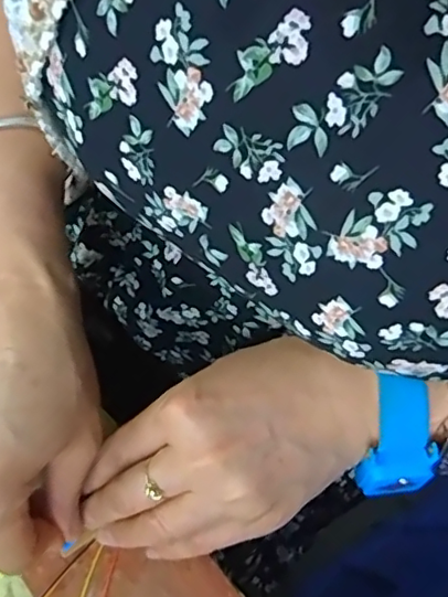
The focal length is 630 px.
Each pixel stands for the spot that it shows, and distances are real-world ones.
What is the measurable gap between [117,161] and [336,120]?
72mm

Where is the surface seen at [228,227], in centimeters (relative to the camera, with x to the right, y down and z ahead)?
(0.1, -2.1, 19.5)

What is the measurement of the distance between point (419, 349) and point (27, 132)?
17.5cm

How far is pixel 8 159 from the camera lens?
0.832ft

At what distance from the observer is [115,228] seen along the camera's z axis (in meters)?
0.327

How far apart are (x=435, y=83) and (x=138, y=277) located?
21.5cm

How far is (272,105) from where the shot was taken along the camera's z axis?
167 mm

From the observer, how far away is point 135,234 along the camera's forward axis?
0.320 meters

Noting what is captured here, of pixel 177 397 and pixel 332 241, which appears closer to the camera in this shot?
pixel 332 241

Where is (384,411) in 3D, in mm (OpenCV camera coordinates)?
(65, 47, 261)

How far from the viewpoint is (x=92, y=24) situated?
0.584 ft

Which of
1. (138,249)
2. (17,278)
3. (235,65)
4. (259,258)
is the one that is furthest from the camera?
(138,249)

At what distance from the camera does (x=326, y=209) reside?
0.577 feet

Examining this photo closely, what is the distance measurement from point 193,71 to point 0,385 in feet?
0.444

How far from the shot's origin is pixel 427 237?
169 mm

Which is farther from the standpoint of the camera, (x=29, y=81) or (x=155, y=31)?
(x=29, y=81)

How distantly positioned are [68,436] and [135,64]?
141 millimetres

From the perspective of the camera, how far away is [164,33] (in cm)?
16.8

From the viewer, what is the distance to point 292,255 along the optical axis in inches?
7.43

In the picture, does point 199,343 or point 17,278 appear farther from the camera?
point 199,343

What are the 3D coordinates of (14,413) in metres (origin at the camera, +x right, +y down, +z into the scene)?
(-0.079, 0.043, 0.228)

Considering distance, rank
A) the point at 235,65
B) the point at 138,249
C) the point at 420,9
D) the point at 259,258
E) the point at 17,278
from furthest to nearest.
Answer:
the point at 138,249 > the point at 17,278 > the point at 259,258 > the point at 235,65 > the point at 420,9
